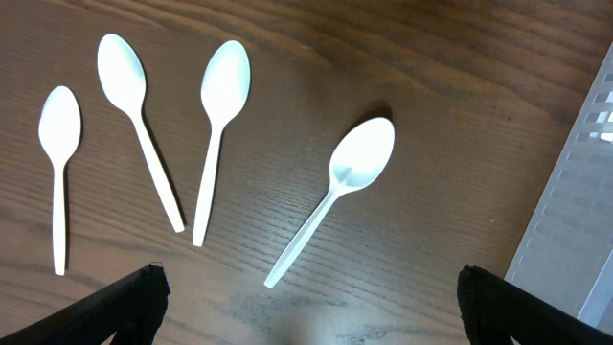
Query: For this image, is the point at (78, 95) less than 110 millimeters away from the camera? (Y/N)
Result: N
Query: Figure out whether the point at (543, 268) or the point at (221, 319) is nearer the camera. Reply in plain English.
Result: In this photo, of the point at (221, 319) and the point at (543, 268), the one closer to the camera is the point at (543, 268).
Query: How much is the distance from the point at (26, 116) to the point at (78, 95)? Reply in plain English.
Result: From the point at (26, 116) to the point at (78, 95) it is 54 millimeters.
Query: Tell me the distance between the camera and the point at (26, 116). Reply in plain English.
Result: The point at (26, 116) lies at roughly 265 millimeters from the camera.
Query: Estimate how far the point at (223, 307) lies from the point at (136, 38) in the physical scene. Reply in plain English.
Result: The actual distance between the point at (136, 38) and the point at (223, 307) is close to 235 millimeters.
